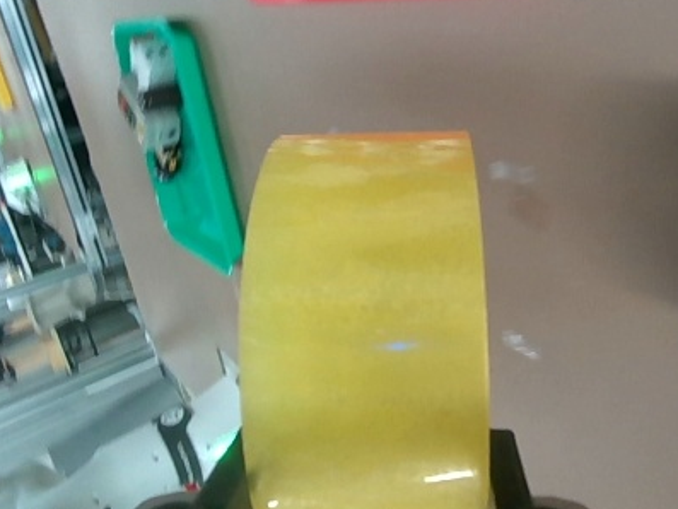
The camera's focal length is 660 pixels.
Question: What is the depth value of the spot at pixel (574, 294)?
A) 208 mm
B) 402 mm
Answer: B

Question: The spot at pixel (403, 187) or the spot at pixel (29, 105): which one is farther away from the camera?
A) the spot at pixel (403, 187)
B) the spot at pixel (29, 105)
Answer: B

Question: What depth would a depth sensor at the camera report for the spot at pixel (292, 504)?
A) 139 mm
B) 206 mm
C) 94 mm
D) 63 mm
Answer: A

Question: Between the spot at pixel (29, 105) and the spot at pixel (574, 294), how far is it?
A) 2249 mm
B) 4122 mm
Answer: A

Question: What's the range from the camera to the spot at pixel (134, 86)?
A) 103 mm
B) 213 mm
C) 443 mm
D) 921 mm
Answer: D

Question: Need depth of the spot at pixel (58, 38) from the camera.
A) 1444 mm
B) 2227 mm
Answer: A

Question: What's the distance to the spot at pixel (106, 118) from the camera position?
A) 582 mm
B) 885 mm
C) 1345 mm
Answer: C

